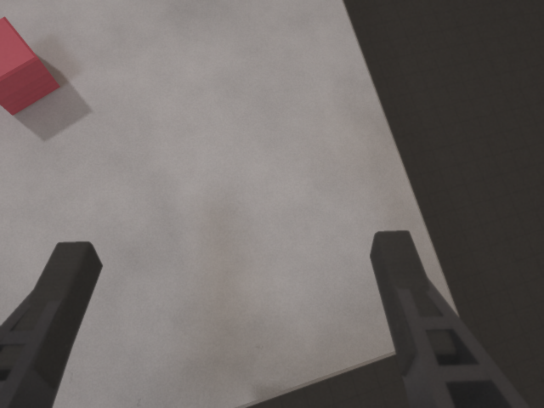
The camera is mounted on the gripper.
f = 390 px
> Please identify which of pixel <245, 50> and the block near <20, 71> is nearest the camera. Answer in a sentence.
Of the block near <20, 71> and pixel <245, 50>, the one nearer the lens is the block near <20, 71>.
> distance camera pixel <179, 331>
Give it in inches. Answer in a sentence.
The distance from the camera to pixel <179, 331> is 6.7 inches.
> Depth check: which is nearer the camera, pixel <258, 215> or pixel <441, 237>? Answer in a sentence.
In the depth comparison of pixel <258, 215> and pixel <441, 237>, the closer one is pixel <258, 215>.
> Quick check: how far is pixel <258, 215> from pixel <441, 237> (inches)? Answer in a sentence.
The real-world distance between pixel <258, 215> and pixel <441, 237> is approximately 36.8 inches.
> Estimate the distance from the camera to pixel <228, 323>. Give it in inches. Answer in a sentence.
The distance between the lens and pixel <228, 323> is 6.9 inches.
